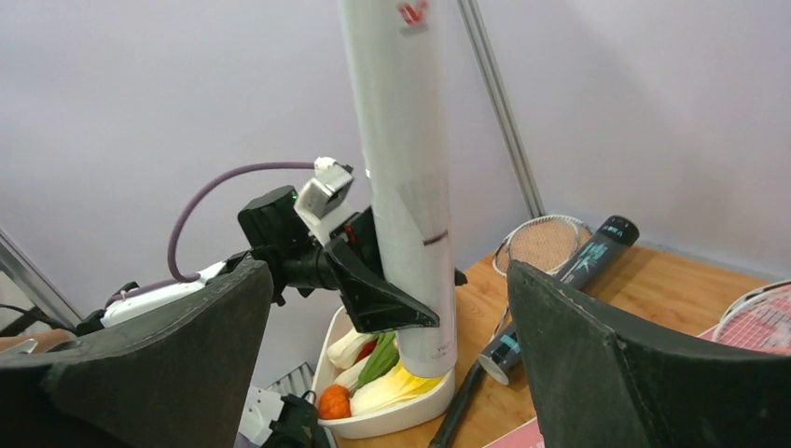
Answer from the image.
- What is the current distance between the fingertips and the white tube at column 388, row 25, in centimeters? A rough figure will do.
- I estimate 16 cm.
